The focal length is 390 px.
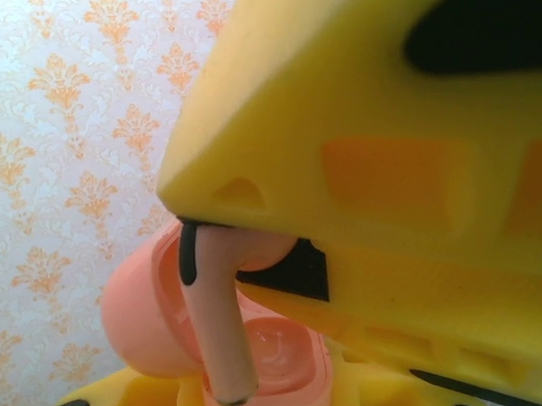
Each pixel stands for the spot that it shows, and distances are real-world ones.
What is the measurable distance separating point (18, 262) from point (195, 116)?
43.6 centimetres

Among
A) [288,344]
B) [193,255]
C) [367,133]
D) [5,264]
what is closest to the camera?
[367,133]

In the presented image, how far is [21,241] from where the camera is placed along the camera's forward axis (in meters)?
0.39

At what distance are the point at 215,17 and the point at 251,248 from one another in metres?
0.53

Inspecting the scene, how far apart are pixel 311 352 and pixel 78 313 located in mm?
452

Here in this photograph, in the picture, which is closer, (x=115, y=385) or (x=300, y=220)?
(x=300, y=220)

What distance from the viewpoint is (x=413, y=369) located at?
0.202 ft

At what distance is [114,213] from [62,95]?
14.0cm

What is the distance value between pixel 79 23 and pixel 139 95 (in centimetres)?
9.2

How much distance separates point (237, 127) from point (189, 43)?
51.0 centimetres

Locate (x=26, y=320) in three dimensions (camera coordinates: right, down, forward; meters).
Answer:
(-0.261, 0.125, 0.404)

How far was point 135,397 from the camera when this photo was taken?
0.07 metres

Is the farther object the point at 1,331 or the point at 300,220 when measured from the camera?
the point at 1,331

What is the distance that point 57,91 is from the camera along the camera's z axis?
39.3cm

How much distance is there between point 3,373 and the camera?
1.298ft

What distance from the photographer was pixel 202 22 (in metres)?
0.50

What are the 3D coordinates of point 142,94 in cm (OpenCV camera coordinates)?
(-15.1, -12.7, 45.8)

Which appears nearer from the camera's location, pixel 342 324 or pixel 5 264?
pixel 342 324

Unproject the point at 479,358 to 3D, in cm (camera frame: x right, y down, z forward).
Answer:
(2.9, 2.2, 5.4)

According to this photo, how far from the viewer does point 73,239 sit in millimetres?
428

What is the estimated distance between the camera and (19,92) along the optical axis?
37.0cm

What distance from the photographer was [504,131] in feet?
0.08

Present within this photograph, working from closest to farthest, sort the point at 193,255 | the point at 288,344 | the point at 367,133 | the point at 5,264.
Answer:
the point at 367,133 < the point at 193,255 < the point at 288,344 < the point at 5,264
